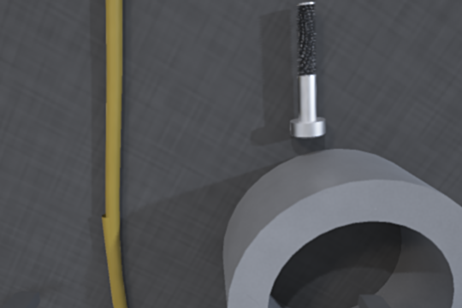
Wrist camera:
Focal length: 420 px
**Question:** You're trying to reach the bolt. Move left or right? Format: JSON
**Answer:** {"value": "right"}

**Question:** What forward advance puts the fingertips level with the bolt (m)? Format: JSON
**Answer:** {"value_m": 0.070}

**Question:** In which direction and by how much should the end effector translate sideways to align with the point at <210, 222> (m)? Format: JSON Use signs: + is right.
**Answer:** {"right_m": 0.003}

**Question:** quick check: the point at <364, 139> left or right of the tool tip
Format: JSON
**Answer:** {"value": "right"}

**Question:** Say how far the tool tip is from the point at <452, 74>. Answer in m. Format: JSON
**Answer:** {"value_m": 0.150}

